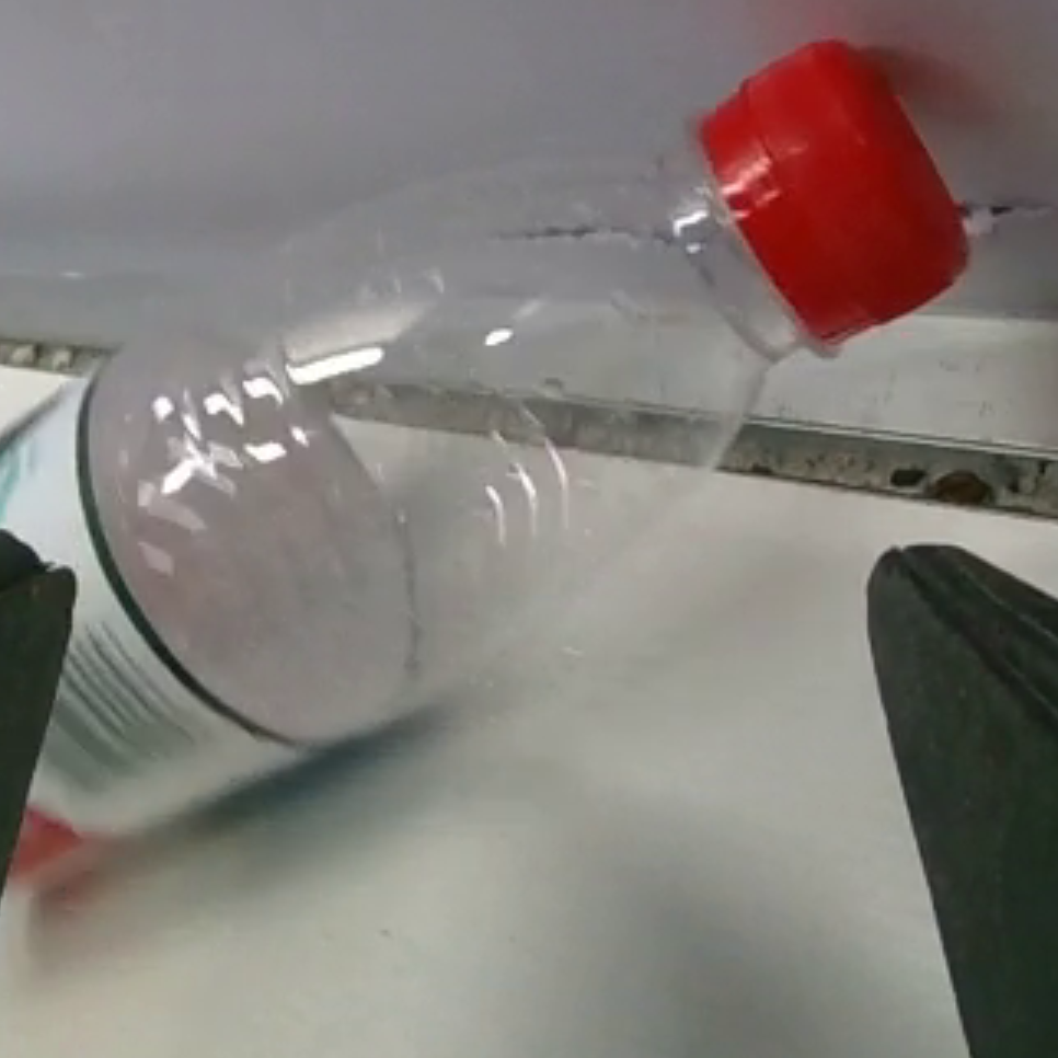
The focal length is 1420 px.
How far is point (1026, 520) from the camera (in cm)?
16.0
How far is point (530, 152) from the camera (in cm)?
22.2
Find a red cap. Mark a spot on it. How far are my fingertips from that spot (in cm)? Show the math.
Where the fingertips would meet: pixel (471, 579), depth ≈ 14.9 cm
Red cap: pixel (829, 182), depth ≈ 15.6 cm
Forward = object depth − fingertip depth = 15.6 − 14.9 = 0.7 cm
Right of the fingertips ≈ 3.9 cm
Down from the fingertips ≈ -4.3 cm
Total distance = √(forward² + right² + down²) = √(0.7² + 3.9² + (-4.3)²) = 5.8 cm
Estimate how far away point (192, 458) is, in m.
0.179
